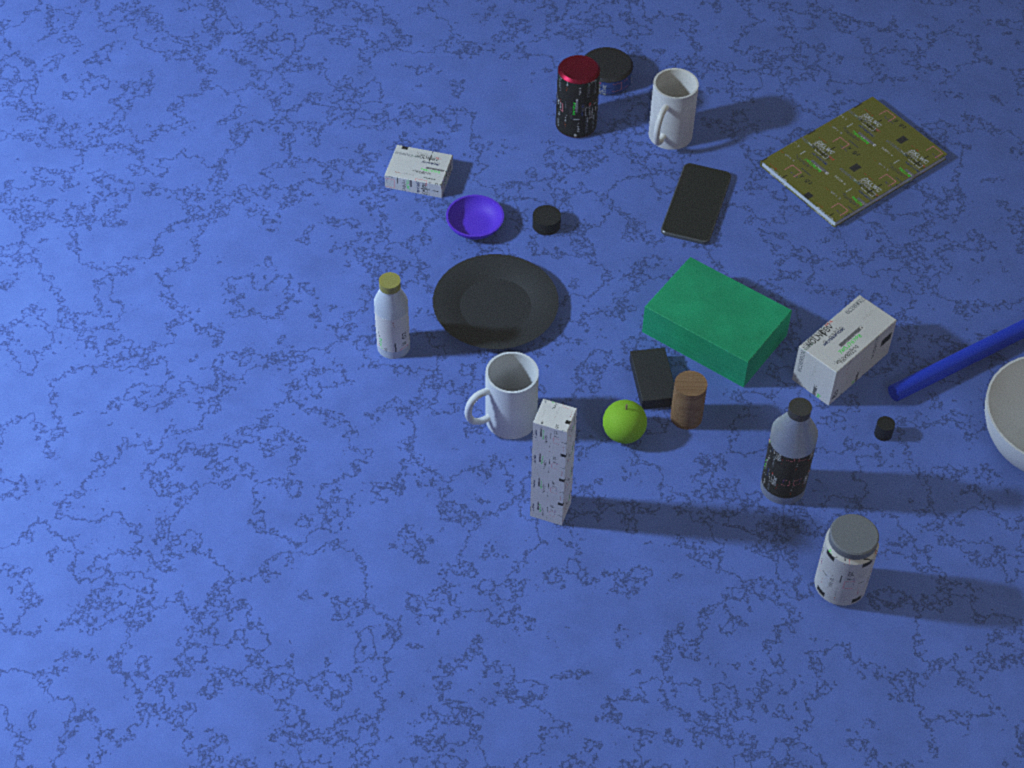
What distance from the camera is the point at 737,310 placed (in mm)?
2571

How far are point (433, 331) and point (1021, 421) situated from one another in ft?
2.76

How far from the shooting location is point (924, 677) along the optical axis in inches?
89.37

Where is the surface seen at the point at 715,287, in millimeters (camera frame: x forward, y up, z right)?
(2598, 139, 293)

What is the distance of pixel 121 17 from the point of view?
9.965 feet

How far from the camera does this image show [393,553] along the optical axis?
93.55 inches

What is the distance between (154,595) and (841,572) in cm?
88.0

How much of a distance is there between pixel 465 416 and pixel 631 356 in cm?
27.0

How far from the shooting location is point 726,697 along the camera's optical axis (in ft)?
7.38

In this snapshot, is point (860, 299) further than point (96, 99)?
No

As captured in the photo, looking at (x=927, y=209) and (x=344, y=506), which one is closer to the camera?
(x=344, y=506)

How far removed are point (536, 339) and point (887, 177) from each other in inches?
25.09

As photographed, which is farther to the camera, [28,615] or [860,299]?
[860,299]

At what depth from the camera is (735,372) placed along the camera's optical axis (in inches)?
100.16

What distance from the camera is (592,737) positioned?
221.3 cm

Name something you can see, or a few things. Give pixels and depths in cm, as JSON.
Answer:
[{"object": "jar", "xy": [847, 559], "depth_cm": 225.2}, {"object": "plate", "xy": [495, 301], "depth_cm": 264.7}]

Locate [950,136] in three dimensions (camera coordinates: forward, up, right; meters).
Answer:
(2.881, 0.395, 0.701)

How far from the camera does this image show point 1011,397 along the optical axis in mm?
2512
